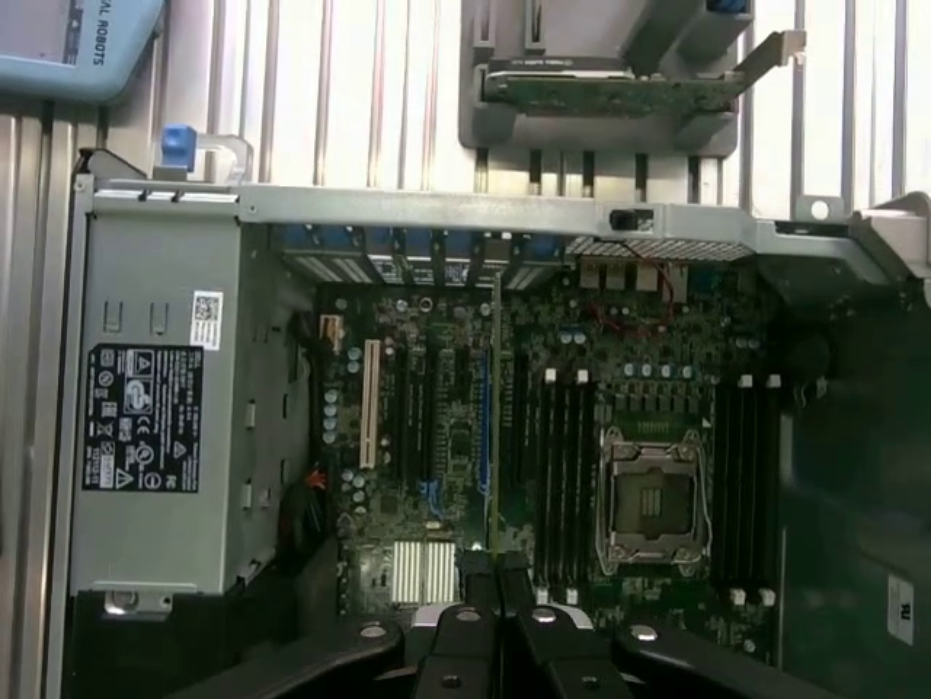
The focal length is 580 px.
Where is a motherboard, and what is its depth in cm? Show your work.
Pixel: (584, 423)
Endpoints: (317, 457), (772, 460)
Apparent size = √((772 - 317)² + (460 - 457)²) = 455 px
True size ≈ 31.6 cm
Depth = focal length · true size / apparent size = 580 · 31.6 / 455 = 40.3 cm
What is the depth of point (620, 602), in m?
0.398
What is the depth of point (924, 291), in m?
0.260
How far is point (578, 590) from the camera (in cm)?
39.4
